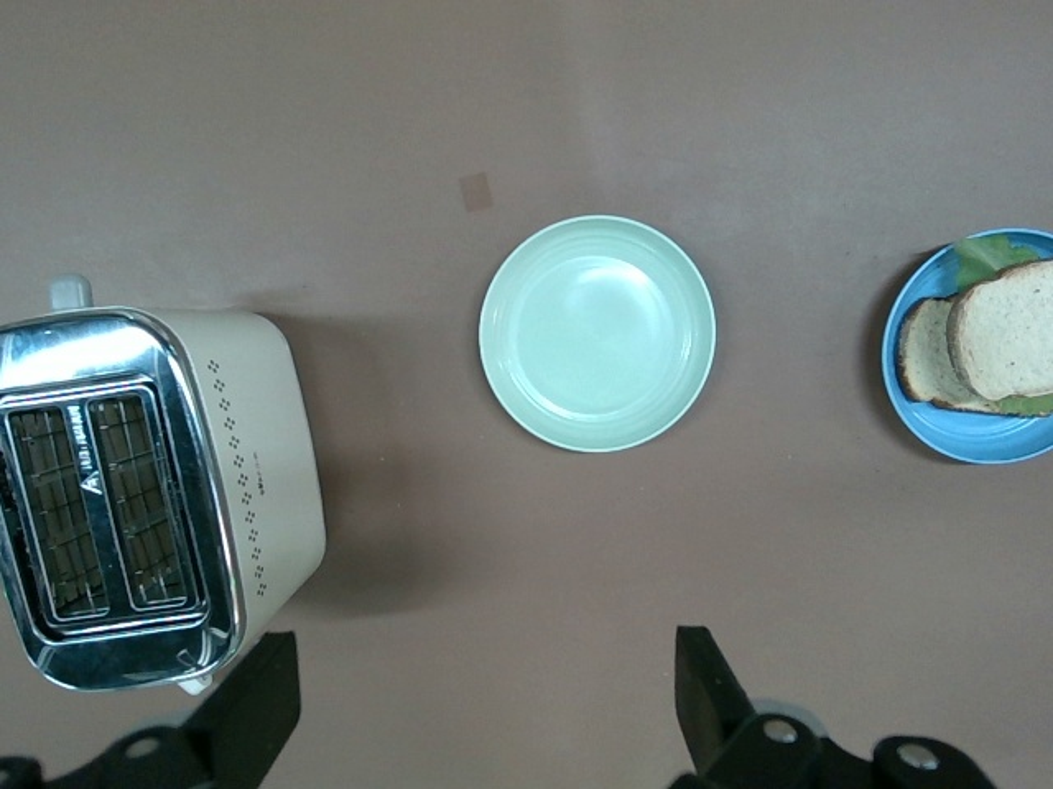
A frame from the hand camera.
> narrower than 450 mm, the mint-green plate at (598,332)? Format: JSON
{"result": true}
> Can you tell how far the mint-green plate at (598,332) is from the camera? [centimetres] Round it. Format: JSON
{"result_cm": 55}
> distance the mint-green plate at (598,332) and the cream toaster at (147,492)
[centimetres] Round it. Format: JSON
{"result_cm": 36}
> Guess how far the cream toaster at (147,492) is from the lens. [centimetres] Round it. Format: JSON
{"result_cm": 42}
